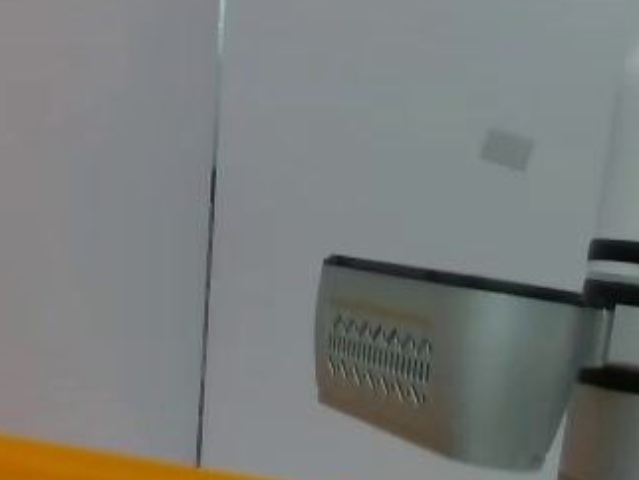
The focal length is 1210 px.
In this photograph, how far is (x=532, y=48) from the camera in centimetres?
73.3

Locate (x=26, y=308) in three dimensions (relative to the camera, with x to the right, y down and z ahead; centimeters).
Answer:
(-15.5, 3.7, 64.8)

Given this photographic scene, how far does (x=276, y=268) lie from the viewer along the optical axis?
804 millimetres

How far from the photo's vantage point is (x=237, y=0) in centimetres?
79.6

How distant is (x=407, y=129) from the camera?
764 mm

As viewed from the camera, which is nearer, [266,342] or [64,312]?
[64,312]

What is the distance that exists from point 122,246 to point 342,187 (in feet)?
0.489

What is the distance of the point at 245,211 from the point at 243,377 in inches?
4.47

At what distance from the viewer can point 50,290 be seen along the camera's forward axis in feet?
2.187

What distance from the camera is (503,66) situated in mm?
740

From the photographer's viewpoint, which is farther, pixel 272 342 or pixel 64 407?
pixel 272 342

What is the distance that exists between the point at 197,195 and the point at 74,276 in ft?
0.463

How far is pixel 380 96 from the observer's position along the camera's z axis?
769 millimetres

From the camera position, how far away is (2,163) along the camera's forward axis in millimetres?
620

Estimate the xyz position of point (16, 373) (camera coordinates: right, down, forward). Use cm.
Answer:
(-16.0, 7.1, 64.5)

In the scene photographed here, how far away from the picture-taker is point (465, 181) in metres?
0.754

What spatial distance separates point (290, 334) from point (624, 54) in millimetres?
277

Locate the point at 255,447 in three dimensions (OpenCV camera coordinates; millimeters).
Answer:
(-44, 142, 819)

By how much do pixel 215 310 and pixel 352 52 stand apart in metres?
0.196

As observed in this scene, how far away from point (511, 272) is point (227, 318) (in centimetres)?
19.8
